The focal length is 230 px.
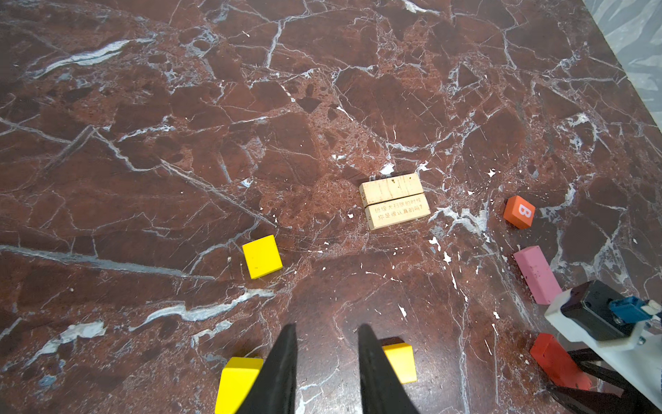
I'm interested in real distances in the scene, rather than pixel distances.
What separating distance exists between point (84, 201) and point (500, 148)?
1.694 ft

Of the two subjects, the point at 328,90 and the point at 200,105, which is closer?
the point at 200,105

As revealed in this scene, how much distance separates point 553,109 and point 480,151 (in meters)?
0.186

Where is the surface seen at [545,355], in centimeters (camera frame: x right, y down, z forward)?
(23.6, 15.3, 25.8)

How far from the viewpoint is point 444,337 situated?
0.850ft

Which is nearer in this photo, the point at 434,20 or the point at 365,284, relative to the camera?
the point at 365,284

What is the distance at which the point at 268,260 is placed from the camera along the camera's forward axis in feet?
0.717

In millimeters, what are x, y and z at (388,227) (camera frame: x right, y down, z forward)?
(69, 23, 283)

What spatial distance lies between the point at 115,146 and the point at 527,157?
1.767ft

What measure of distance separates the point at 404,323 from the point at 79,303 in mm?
311

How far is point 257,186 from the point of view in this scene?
26.6 centimetres

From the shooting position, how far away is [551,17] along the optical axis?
467mm

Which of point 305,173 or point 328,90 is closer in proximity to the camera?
point 305,173

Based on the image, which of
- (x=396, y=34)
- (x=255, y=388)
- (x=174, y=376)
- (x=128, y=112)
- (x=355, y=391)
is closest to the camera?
(x=255, y=388)

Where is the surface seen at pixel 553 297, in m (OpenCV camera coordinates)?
(0.267, 0.101, 0.281)

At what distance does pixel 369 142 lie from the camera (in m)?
0.310

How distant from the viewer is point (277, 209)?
0.864ft

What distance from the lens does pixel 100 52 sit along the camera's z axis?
274 millimetres

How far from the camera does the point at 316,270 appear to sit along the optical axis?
253 mm

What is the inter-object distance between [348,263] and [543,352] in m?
0.235

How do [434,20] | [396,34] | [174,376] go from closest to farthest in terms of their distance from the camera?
[174,376], [396,34], [434,20]

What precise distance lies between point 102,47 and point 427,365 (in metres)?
0.503

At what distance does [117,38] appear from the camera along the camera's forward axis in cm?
28.3
